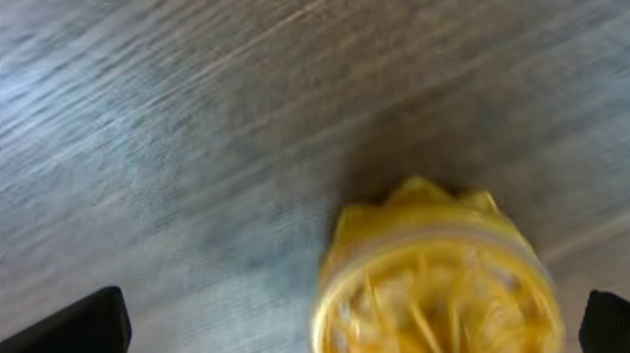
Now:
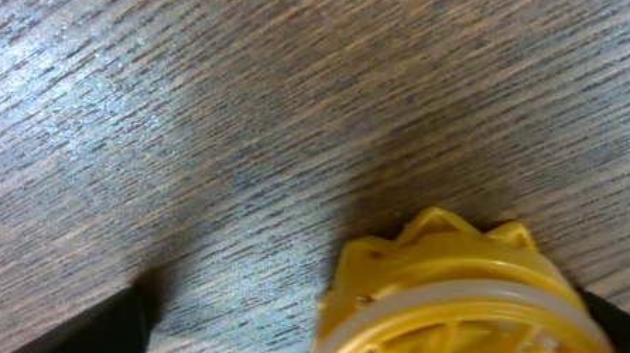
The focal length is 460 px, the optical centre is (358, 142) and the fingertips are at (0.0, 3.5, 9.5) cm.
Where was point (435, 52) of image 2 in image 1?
[411, 50]
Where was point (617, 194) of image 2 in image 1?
[562, 168]
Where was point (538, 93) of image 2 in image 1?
[493, 83]
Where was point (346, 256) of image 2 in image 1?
[342, 223]
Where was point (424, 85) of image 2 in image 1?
[402, 76]
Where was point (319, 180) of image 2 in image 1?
[318, 154]
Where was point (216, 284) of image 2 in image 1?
[229, 244]
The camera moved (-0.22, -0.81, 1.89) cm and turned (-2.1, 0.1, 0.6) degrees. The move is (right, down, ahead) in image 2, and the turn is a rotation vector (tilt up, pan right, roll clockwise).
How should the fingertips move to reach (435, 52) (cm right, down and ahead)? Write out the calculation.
In image 1: (411, 50)
Lens distortion: small
Corrected for the turn = (411, 50) rotated by (2.1, -0.1, -0.6) degrees = (410, 32)
Parallax in x = 410 - 435 = -25 px
Pixels from centre = 410 - 358 = 52 px
Depth = (focal length * move right - pixels from centre * move ahead) / parallax = (460 * (-0.22) - 52 * 1.89) / (-25) = (-101.2 - 98.28) / (-25) = -199.48 / (-25) = 8.0 cm
Right of the camera = (x - centre x) * depth / focal length = (435 - 358) * 8.0 / 460 = 1.3 cm
Down from the camera = (y - centre y) * depth / focal length = (52 - 142) * 8.0 / 460 = -1.6 cm
From the fingertips = (right, down, depth) - fingertips = (1.3, -1.6, 8.0) - (0.0, 3.5, 9.5) = (1.3, -5.1, -1.5) cm
Would closing now pinch that exact spot? no
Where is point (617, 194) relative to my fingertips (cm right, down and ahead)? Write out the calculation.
In image 1: (562, 168)
Lens distortion: small
Corrected for the turn = (562, 168) rotated by (2.1, -0.1, -0.6) degrees = (561, 149)
Parallax in x = 561 - 617 = -56 px
Pixels from centre = 561 - 358 = 203 px
Depth = (focal length * move right - pixels from centre * move ahead) / parallax = (460 * (-0.22) - 203 * 1.89) / (-56) = (-101.2 - 383.67) / (-56) = -484.87 / (-56) = 8.7 cm
Right of the camera = (x - centre x) * depth / focal length = (617 - 358) * 8.7 / 460 = 4.9 cm
Down from the camera = (y - centre y) * depth / focal length = (194 - 142) * 8.7 / 460 = 1.0 cm
From the fingertips = (right, down, depth) - fingertips = (4.9, 1.0, 8.7) - (0.0, 3.5, 9.5) = (4.9, -2.5, -0.8) cm
Would closing now pinch that exact spot? no
